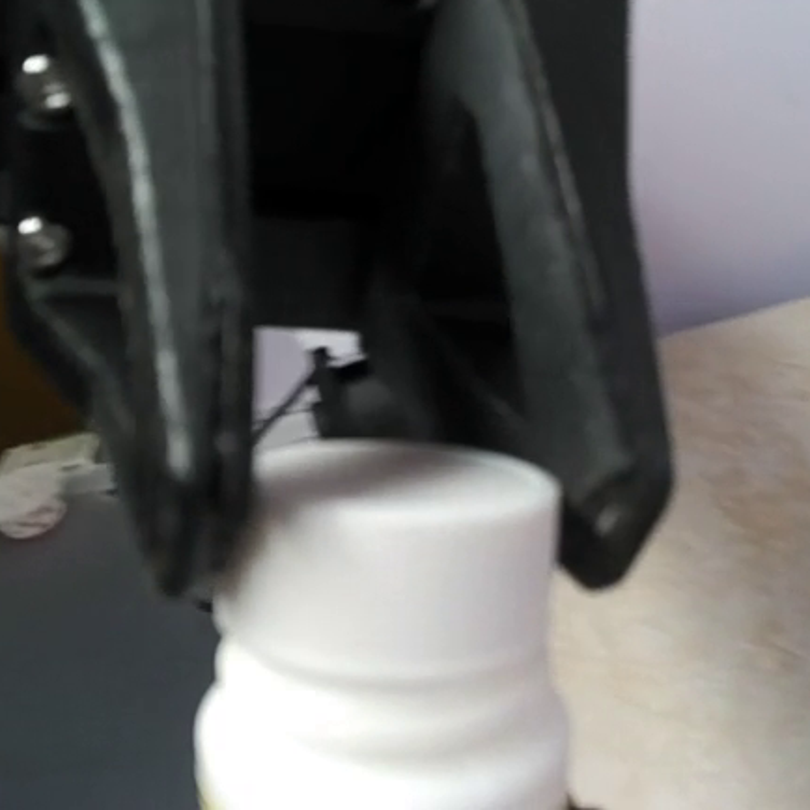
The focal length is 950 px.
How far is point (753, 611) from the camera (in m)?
0.459
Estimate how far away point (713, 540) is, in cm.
51.1
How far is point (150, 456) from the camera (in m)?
0.068
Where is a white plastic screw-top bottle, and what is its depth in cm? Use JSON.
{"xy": [381, 609], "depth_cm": 6.6}
